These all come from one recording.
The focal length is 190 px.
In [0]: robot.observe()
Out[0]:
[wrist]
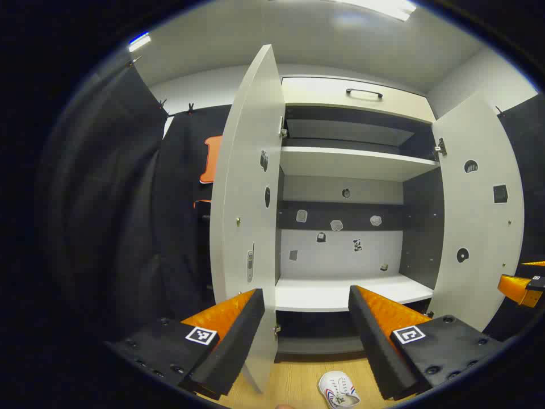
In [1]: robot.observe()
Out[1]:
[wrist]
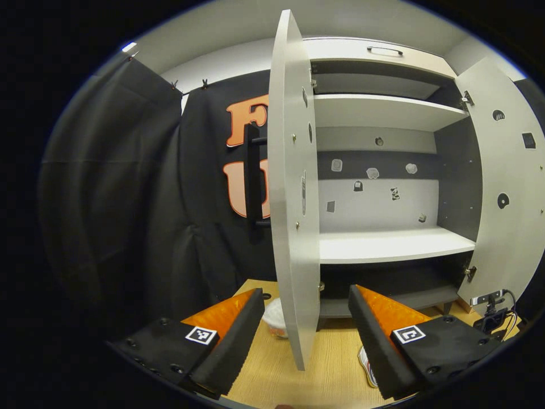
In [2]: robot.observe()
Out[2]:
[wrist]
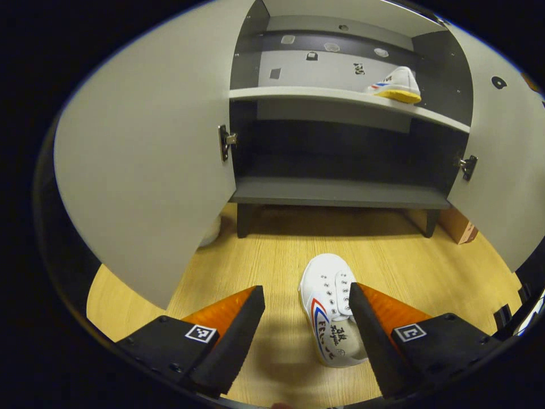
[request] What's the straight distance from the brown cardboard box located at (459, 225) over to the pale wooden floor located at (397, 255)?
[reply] Approximately 9 in.
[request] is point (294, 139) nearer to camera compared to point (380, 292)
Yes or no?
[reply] No.
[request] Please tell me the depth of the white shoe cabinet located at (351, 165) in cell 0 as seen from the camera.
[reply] Approximately 21 in.
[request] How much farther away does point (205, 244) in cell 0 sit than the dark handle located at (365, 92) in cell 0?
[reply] Approximately 19 in.
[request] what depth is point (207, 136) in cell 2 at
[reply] Approximately 9 in.
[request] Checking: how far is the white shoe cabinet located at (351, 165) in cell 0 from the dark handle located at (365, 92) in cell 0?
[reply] Approximately 12 in.
